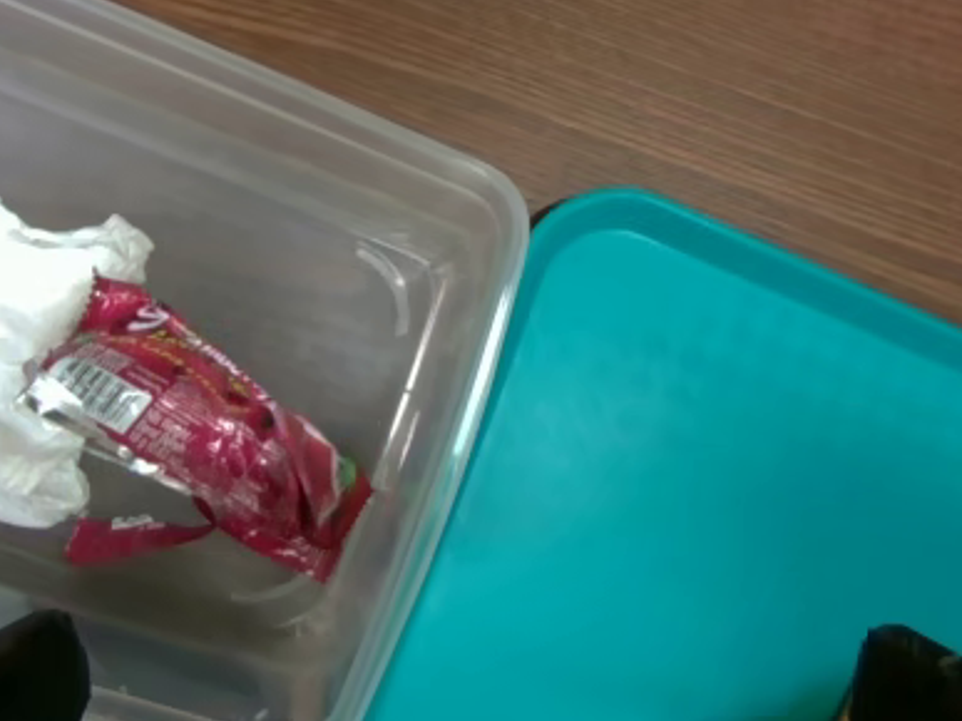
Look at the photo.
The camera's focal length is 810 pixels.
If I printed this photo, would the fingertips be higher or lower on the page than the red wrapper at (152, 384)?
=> lower
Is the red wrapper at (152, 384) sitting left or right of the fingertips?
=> left
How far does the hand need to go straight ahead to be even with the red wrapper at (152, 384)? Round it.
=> 15cm
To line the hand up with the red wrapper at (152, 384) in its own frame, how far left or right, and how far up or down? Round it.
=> 10cm to the left, 4cm down
